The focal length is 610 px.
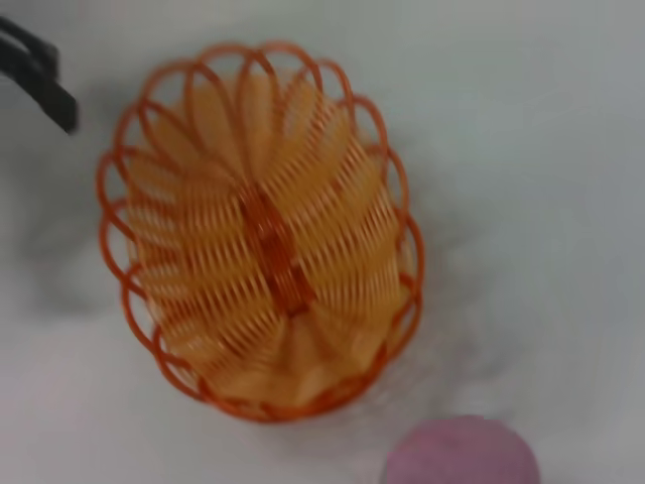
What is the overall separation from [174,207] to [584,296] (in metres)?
0.184

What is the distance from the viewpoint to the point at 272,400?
22.0cm

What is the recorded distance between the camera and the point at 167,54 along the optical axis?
14.10 inches

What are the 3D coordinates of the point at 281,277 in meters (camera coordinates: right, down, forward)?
(-0.021, 0.015, 0.270)

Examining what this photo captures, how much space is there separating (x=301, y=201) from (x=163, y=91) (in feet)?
0.367

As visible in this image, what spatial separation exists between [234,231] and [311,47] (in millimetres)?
125

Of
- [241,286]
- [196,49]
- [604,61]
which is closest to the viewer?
[241,286]

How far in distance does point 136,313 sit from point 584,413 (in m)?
0.194

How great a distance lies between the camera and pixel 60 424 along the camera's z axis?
0.862 ft

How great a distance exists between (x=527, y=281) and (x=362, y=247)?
0.235 feet

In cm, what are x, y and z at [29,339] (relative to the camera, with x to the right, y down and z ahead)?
(-13.8, 4.4, 28.4)

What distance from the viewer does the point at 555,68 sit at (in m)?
0.311

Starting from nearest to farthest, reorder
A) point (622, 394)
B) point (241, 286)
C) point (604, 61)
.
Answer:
point (622, 394) < point (241, 286) < point (604, 61)

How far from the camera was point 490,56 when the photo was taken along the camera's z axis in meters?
0.321

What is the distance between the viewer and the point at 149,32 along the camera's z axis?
369 millimetres

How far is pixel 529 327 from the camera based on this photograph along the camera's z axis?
0.251m

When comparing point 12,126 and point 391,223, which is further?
point 12,126

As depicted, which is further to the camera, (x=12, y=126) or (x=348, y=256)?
(x=12, y=126)

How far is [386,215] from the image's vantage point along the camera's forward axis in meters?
0.250

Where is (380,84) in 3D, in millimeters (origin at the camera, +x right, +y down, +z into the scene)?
(27, -84, 324)

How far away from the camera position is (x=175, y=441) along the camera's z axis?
0.252 metres

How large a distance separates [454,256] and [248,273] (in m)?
0.092
